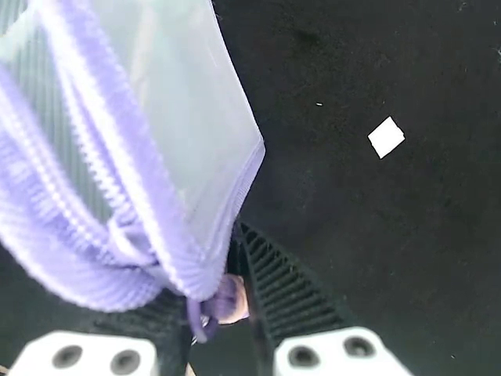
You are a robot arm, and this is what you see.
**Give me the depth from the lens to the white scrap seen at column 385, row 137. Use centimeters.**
27.3 centimeters

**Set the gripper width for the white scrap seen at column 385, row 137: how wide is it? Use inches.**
1.0 inches

